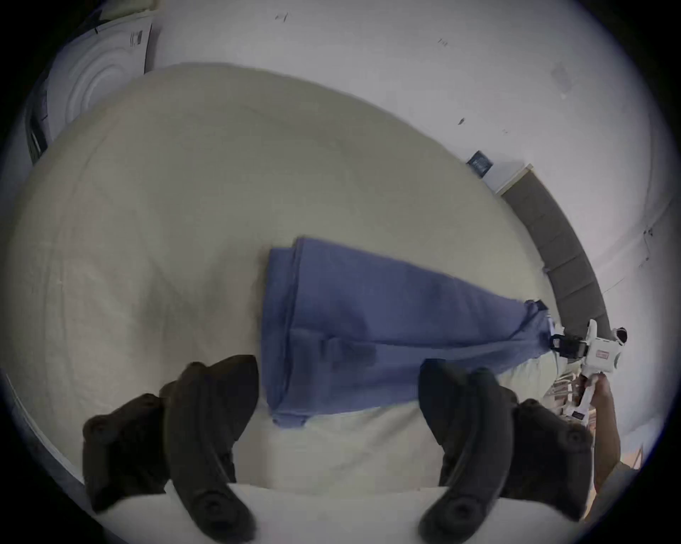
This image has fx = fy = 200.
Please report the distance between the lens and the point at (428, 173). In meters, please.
0.445 metres
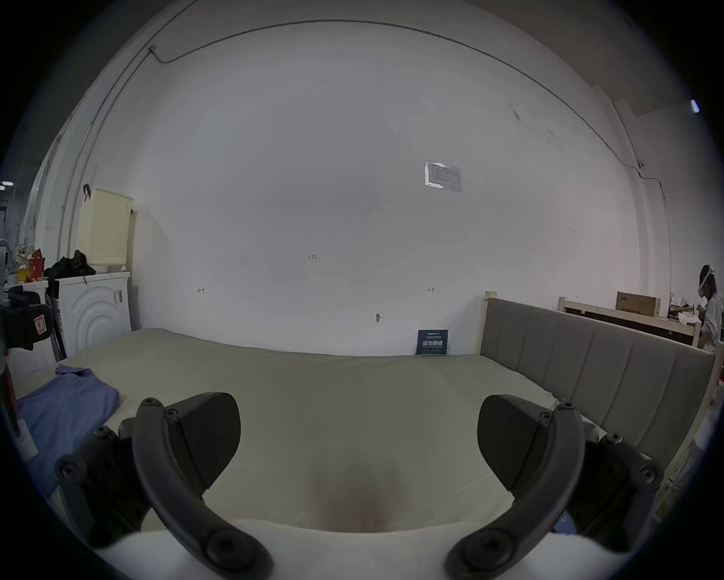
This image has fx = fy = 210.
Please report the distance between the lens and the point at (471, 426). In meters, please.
0.457 metres
